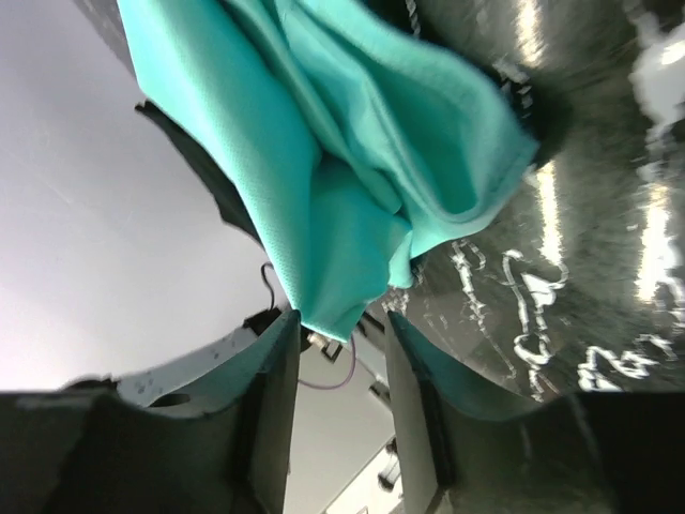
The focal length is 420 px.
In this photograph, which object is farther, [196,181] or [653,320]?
[196,181]

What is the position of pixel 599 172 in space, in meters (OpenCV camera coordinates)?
(0.066, -0.023, 0.109)

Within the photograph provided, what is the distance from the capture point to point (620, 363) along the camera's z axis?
6.59 inches

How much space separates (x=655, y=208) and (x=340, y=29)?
10.4cm

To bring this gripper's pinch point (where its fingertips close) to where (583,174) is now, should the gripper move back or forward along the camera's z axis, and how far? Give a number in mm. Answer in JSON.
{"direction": "back", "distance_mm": 36}

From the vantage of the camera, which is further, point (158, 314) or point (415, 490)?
point (158, 314)

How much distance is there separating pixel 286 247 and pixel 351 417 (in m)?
2.653

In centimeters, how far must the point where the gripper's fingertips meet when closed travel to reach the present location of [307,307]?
1.4

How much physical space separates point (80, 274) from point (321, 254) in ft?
2.465

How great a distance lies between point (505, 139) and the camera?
0.116 m

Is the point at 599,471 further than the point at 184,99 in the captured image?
No

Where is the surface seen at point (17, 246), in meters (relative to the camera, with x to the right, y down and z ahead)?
(-0.535, -0.024, 0.674)

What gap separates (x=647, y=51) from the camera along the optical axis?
81mm

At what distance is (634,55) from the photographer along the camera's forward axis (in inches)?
3.25

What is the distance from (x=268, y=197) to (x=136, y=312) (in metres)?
0.797

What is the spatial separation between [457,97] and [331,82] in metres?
0.050

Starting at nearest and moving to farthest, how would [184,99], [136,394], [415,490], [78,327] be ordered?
[415,490] < [184,99] < [136,394] < [78,327]

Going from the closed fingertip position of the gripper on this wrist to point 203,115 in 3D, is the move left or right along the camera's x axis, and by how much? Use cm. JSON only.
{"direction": "left", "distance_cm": 5.0}

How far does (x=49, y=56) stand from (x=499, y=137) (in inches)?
28.34

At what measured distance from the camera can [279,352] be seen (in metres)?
0.102

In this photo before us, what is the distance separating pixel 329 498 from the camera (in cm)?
264.1

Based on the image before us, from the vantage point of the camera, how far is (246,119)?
0.494 feet

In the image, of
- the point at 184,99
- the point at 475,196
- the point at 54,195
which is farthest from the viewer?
the point at 54,195

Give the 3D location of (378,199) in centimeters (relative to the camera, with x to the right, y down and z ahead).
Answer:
(1.3, -2.6, 17.4)

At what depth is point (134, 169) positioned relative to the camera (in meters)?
0.724

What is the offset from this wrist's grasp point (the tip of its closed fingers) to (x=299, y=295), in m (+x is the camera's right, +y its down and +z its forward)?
(-0.016, -0.007, 0.005)

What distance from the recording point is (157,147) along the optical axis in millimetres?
729
